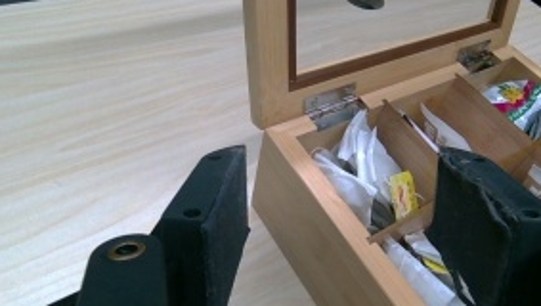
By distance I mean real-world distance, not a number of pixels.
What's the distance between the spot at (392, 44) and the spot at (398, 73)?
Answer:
0.018 meters
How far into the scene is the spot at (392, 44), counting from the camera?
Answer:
0.257 meters
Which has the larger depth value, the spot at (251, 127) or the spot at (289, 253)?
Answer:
the spot at (251, 127)
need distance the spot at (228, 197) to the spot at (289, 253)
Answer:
0.167 meters
